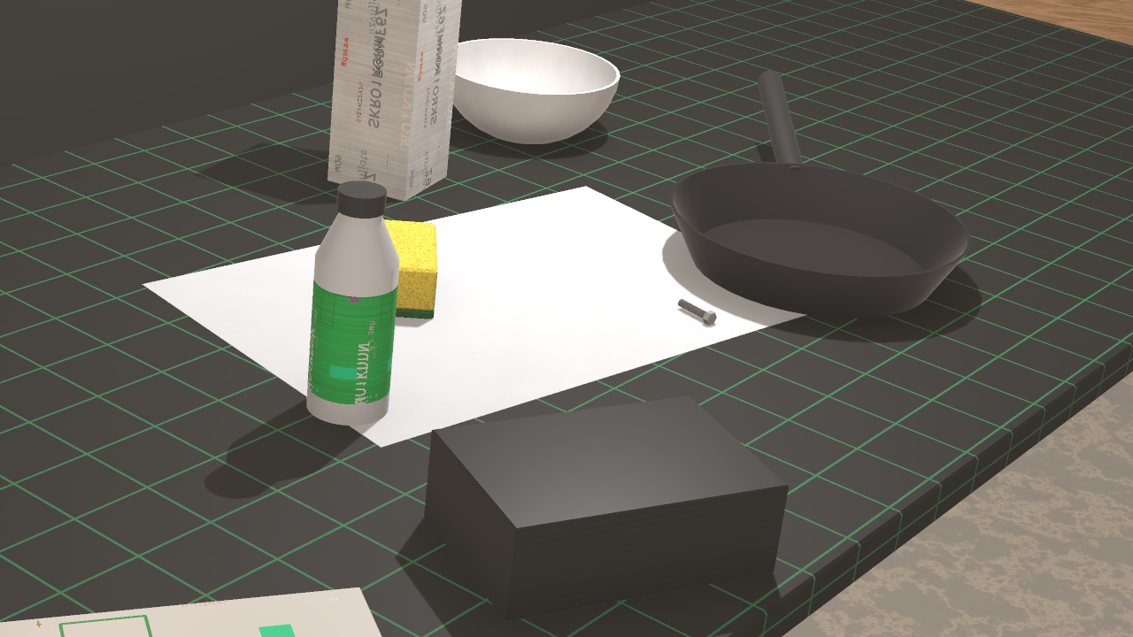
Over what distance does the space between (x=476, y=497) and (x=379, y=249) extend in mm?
199

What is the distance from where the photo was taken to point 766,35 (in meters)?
2.156

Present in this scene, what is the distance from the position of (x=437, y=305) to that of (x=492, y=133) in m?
0.364

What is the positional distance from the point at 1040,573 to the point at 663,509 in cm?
163.2

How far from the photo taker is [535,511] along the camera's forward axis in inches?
40.35

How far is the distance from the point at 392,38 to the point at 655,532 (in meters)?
0.613

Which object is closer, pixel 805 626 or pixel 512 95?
pixel 512 95

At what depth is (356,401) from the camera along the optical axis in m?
1.206

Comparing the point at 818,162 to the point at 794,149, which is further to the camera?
the point at 818,162

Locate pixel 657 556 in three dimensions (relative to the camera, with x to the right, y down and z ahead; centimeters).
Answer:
(5.0, 13.1, 106.0)

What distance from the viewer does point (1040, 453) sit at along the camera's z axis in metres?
2.879

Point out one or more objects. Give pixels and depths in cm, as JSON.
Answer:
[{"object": "bowl", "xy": [535, 76], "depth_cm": 181.9}, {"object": "bolt", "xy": [698, 311], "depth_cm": 141.9}]

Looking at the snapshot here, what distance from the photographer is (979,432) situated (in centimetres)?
130.1

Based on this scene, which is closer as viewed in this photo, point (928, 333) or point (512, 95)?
point (928, 333)

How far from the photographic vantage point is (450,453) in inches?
42.34

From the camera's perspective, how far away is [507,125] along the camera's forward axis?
1694 mm

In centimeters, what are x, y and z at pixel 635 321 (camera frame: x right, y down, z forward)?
(5.1, 0.2, 140.6)

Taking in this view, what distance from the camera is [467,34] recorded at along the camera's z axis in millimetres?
2145
